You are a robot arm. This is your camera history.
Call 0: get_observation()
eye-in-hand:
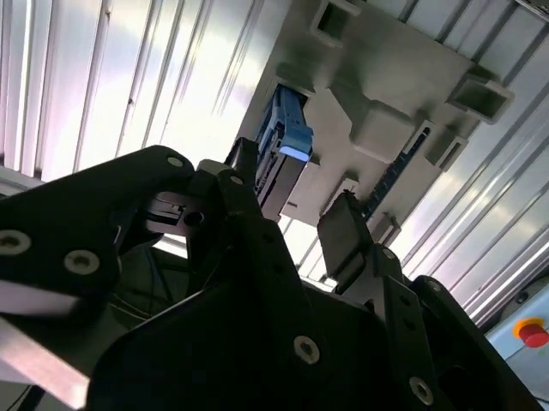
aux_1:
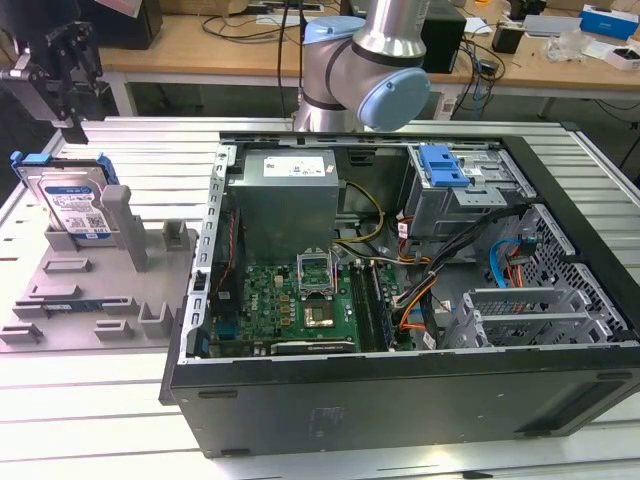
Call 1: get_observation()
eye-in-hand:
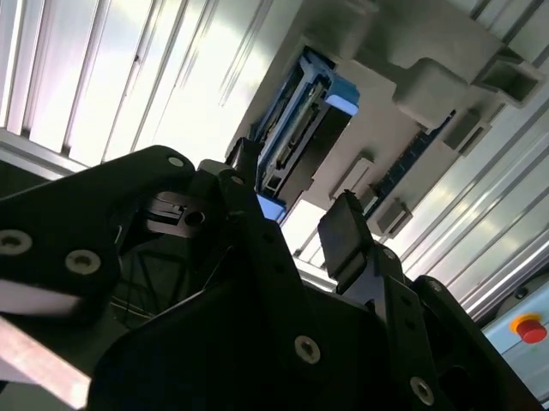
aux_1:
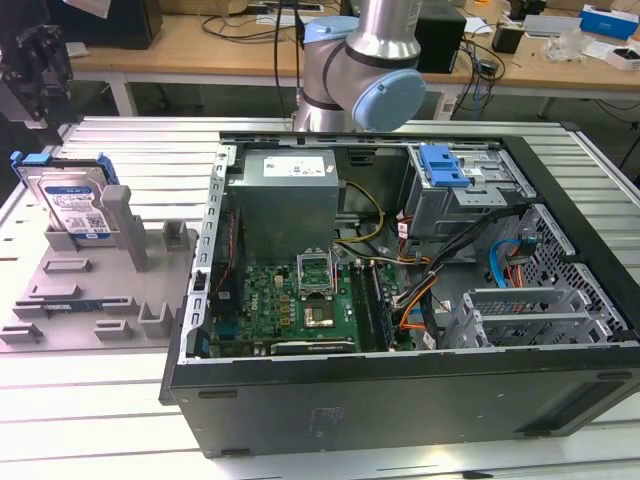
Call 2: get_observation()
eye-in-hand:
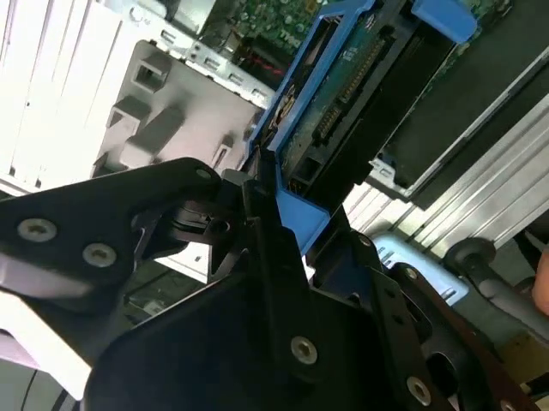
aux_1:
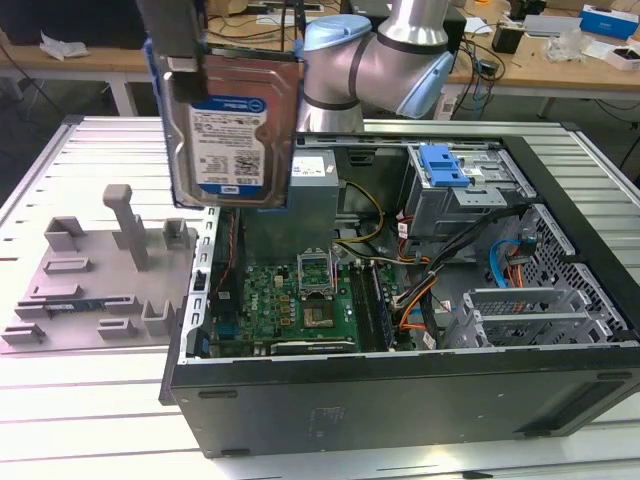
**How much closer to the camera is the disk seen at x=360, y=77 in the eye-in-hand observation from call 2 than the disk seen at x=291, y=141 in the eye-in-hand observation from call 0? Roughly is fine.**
3 in

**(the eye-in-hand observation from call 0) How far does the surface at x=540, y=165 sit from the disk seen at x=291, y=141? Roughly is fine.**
~13 in

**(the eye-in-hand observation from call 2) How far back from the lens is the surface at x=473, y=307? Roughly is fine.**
~69 in

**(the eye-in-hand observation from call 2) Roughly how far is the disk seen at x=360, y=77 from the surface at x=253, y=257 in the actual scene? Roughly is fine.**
~3 in

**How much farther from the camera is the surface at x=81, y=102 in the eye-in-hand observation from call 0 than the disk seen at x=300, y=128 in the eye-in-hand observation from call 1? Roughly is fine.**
6 in

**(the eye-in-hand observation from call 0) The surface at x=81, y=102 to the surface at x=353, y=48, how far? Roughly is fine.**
~11 in

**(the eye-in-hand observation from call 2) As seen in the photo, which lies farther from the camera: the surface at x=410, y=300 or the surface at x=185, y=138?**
The surface at x=185, y=138

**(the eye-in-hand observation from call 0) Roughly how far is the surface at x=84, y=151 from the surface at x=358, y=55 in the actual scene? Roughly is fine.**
~12 in

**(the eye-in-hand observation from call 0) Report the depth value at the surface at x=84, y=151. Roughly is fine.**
~14 in

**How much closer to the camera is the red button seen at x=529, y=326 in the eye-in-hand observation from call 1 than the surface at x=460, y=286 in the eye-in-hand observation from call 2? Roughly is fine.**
7 in

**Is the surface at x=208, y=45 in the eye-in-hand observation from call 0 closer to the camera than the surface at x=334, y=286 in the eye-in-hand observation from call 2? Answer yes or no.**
No

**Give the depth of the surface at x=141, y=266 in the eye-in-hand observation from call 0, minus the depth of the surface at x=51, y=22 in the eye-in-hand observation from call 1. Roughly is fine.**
43 in

